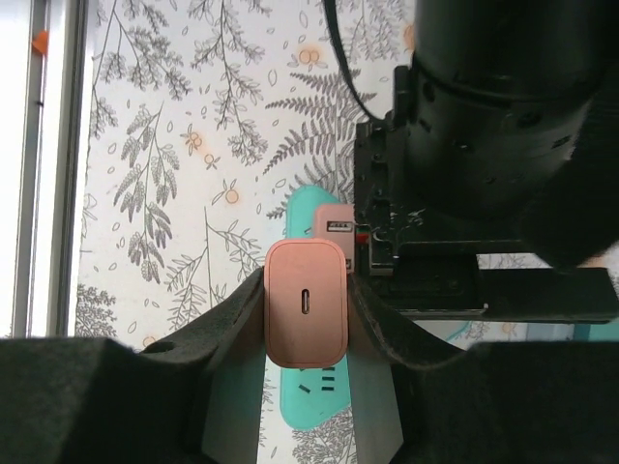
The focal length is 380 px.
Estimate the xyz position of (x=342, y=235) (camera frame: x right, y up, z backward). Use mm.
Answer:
(14, -2, -175)

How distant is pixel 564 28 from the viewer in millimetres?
80

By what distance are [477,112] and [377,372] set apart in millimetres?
74

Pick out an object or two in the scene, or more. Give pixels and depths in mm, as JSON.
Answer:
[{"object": "socket", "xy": [325, 405], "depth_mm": 231}]

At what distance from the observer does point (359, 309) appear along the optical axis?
10.6cm

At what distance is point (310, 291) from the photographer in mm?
122

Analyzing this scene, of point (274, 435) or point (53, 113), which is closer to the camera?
point (53, 113)

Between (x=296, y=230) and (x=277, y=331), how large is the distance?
10.8 centimetres

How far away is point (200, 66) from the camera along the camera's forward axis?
242 millimetres

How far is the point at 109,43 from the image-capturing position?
0.230 meters

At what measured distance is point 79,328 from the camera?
23.2 cm

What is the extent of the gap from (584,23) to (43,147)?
26.2 cm

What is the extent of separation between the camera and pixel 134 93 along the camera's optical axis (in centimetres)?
23.4

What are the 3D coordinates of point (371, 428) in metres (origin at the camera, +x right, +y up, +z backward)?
(0.014, -0.044, -0.085)

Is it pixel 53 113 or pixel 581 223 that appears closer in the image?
pixel 581 223

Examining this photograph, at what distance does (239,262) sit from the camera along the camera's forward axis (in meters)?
0.252

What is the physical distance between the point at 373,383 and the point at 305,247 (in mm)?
52

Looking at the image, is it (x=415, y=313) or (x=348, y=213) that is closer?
(x=415, y=313)
